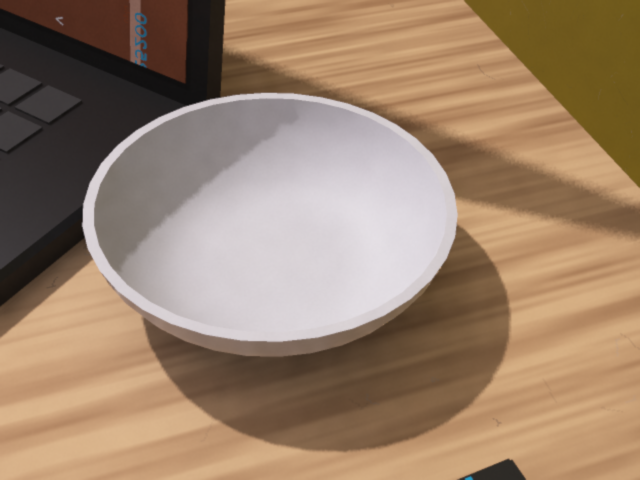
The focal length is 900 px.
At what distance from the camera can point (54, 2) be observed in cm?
32.5

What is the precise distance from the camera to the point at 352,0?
396 millimetres

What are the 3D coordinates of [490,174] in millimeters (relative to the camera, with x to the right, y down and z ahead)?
(59, -23, 311)

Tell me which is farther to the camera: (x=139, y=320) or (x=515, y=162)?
(x=515, y=162)

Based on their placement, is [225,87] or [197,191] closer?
[197,191]

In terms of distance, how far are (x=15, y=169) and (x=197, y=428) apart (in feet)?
0.363

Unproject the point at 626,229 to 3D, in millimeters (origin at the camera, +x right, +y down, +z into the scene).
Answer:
(99, -3, 293)

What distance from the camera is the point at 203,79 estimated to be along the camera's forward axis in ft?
1.000

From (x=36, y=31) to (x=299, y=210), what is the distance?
13.1 cm

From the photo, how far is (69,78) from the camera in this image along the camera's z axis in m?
0.325

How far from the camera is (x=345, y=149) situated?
0.958 ft

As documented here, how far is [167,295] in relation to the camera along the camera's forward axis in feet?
0.842

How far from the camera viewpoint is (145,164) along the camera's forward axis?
278 millimetres

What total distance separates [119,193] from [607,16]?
0.172m

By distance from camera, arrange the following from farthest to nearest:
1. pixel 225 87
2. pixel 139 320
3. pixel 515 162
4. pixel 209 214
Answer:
pixel 225 87, pixel 515 162, pixel 209 214, pixel 139 320

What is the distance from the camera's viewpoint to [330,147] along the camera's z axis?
294 millimetres

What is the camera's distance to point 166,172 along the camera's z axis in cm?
28.3

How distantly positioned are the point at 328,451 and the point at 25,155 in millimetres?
142

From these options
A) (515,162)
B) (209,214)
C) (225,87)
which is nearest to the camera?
(209,214)

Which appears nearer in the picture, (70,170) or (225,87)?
(70,170)

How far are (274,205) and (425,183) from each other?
0.051m

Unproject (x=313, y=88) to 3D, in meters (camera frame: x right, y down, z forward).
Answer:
(-0.002, -0.058, 0.346)
